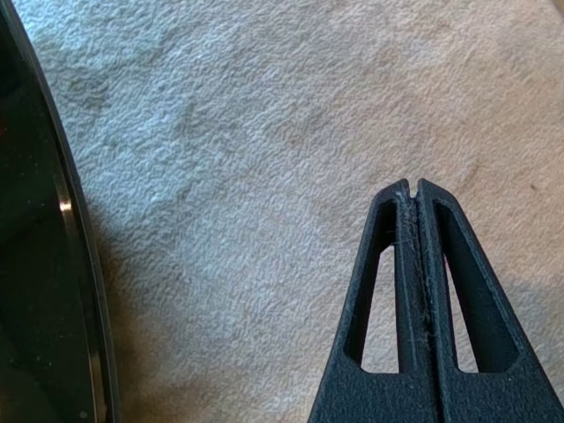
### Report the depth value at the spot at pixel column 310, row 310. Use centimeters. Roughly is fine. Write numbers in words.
sixty-three centimetres

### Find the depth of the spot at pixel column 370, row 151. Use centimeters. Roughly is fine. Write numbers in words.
sixty-four centimetres

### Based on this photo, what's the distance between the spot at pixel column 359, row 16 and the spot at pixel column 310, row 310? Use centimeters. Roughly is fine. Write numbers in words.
thirty-four centimetres

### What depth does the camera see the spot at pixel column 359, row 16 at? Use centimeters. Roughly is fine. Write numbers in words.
sixty-five centimetres

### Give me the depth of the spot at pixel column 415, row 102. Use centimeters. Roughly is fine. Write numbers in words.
sixty-four centimetres

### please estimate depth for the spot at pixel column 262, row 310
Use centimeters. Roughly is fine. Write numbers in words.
sixty-four centimetres

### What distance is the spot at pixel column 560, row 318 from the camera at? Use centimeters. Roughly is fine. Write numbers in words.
fifty-nine centimetres

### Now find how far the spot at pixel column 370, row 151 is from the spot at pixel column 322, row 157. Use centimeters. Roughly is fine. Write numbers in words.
six centimetres

